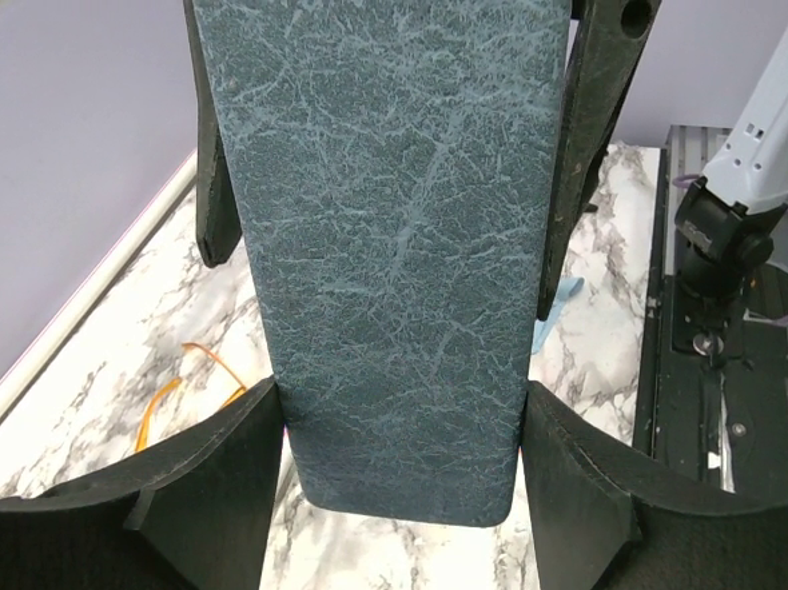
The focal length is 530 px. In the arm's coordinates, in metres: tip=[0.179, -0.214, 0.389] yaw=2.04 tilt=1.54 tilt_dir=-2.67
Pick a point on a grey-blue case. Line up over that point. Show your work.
Grey-blue case: pixel (390, 127)
Spot straight below the gripper: (402, 393)
Gap right in the picture ≈ 0.010 m, ignoring height (the point only appears left of the landing spot because of the viewpoint)
Gap up in the picture ≈ 0.012 m
Picture right, in the arm's axes = (cos(yaw), sin(yaw)) = (cos(2.04), sin(2.04)) = (-0.452, 0.892)
Picture up, in the arm's axes = (-sin(yaw), cos(yaw)) = (-0.892, -0.452)
Move = gap right * picture right + gap up * picture up = 0.010 * (-0.452, 0.892) + 0.012 * (-0.892, -0.452) = (-0.015, 0.003) m
New position = tip + move = (0.179, -0.214) + (-0.015, 0.003) = (0.164, -0.211) m
Distance to move = sqrt((-0.015)^2 + 0.003^2) = 0.015 m
Already lined up (within 0.02 m)? 0.015 < 0.02, so yes
